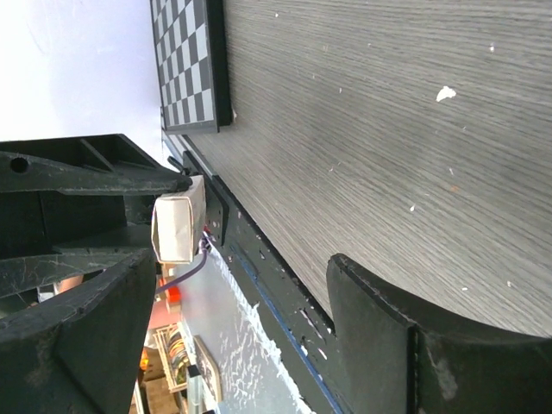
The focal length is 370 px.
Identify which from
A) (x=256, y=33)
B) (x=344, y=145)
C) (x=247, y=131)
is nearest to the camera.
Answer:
(x=344, y=145)

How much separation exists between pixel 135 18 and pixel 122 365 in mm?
728

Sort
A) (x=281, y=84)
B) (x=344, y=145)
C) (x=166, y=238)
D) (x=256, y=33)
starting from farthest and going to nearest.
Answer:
(x=256, y=33) > (x=281, y=84) > (x=344, y=145) > (x=166, y=238)

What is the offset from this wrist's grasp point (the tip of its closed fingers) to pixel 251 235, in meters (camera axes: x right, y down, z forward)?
(-0.015, 0.014, 0.287)

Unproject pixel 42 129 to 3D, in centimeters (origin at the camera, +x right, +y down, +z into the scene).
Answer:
(-45.7, -15.2, 69.6)

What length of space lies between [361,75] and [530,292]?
0.483ft

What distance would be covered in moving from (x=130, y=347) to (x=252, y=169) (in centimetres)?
30.6

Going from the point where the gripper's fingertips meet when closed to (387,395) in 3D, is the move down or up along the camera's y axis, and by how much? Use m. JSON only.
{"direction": "down", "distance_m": 0.023}

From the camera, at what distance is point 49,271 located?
7.19 inches

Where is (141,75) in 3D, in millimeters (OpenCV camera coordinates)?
(-270, -265, 732)

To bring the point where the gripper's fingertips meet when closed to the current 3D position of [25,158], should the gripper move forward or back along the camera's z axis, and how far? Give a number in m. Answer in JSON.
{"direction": "forward", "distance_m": 0.019}

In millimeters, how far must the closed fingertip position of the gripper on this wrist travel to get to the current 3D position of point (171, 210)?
39

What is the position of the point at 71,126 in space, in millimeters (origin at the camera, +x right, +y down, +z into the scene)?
(-411, -162, 717)

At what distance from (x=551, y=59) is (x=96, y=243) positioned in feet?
0.712

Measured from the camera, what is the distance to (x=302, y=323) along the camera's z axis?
35.3 cm

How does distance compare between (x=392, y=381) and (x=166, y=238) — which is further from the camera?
(x=166, y=238)

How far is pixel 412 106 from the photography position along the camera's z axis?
0.670 feet

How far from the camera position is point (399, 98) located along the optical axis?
21.0 centimetres

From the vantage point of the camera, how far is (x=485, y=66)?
16.7cm

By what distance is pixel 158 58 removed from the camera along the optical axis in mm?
650

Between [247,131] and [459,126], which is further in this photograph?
[247,131]

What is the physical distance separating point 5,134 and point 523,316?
0.819 metres

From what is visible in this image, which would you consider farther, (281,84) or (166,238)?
(281,84)

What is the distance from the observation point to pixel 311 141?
295 mm

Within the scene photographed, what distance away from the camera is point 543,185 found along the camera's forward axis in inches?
6.02

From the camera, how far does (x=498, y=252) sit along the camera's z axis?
173mm

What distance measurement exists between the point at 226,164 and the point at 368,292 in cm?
39.7
